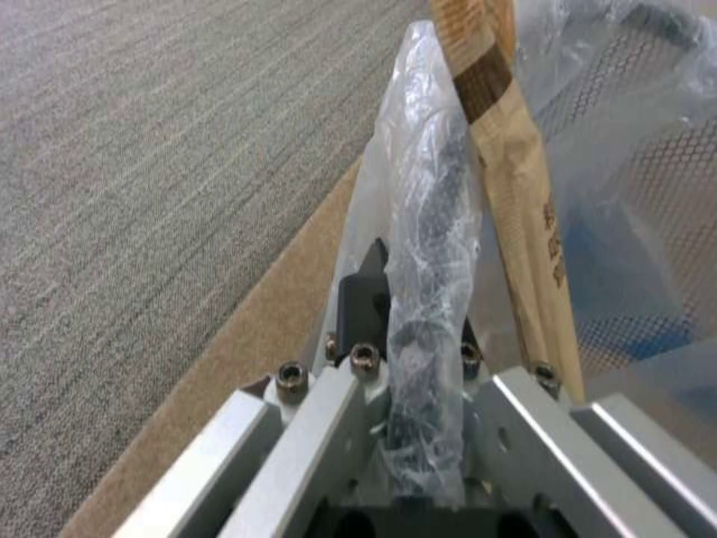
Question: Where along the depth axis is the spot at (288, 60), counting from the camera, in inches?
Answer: 30.9 in

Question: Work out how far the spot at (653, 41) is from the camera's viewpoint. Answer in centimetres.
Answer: 12.6 cm

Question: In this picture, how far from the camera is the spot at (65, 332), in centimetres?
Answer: 42.0 cm

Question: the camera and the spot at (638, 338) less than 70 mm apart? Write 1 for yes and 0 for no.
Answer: 0

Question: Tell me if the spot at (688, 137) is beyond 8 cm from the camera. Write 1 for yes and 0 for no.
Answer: 1

